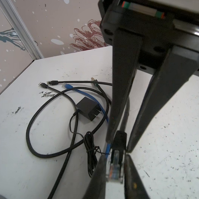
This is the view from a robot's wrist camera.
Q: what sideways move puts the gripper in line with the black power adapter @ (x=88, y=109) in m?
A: Left 0.06 metres
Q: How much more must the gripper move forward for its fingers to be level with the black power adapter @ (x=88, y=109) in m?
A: 0.18 metres
